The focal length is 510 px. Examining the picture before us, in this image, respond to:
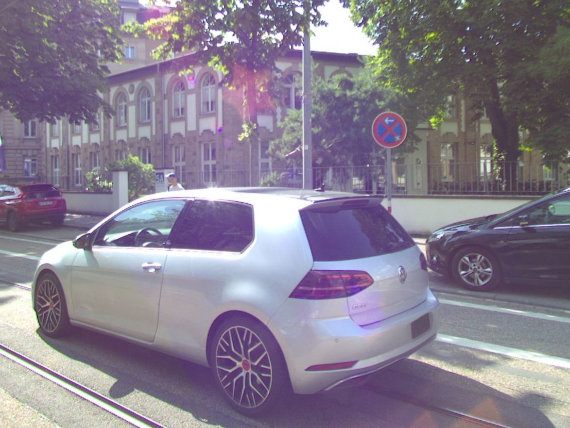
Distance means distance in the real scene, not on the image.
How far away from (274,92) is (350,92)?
34.0 ft

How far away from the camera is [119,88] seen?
31.0 meters

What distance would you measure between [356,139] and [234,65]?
9408mm

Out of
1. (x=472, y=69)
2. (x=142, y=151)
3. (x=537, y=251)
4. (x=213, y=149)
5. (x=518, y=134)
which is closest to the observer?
(x=537, y=251)

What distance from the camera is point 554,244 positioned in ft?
22.4

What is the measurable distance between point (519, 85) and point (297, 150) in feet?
26.6

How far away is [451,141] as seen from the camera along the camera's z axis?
100ft

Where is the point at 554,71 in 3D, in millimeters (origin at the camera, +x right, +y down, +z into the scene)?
(8219, -4258, 16216)

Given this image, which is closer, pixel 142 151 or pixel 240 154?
pixel 240 154

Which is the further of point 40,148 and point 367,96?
point 40,148

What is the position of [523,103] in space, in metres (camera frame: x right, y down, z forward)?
(8.35, -3.81, 18.61)

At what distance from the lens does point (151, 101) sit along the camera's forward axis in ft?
95.6

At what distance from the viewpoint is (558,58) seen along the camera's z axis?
16.2 meters

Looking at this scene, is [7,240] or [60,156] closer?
[7,240]

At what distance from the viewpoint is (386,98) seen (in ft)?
63.8

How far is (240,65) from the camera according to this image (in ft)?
35.3

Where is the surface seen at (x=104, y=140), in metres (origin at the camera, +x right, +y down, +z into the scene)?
(-11.72, -4.64, 32.18)

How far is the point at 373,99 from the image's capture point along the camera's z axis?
790 inches

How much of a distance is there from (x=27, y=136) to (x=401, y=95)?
44.4 meters

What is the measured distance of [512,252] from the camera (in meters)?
7.06

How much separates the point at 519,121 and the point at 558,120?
360 cm

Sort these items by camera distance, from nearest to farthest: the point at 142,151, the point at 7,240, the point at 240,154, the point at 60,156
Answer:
the point at 7,240, the point at 240,154, the point at 142,151, the point at 60,156

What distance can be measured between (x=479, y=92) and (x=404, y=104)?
109 inches
